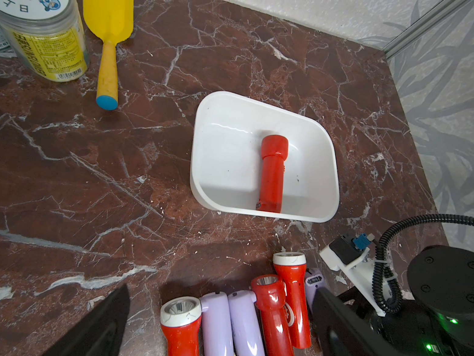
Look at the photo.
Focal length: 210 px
### Suppose something hits the red flashlight at (267,285) on the side opposite the yellow shovel. Does the red flashlight at (267,285) move left or right in the image?
left

### Which way in the image would the yellow shovel need to slide to cover the red flashlight at (267,285), left or right?
right

### Cropping away the upper part of the picture bit by bit, which of the yellow shovel or the red flashlight at (267,285) is the last to remain?
the red flashlight

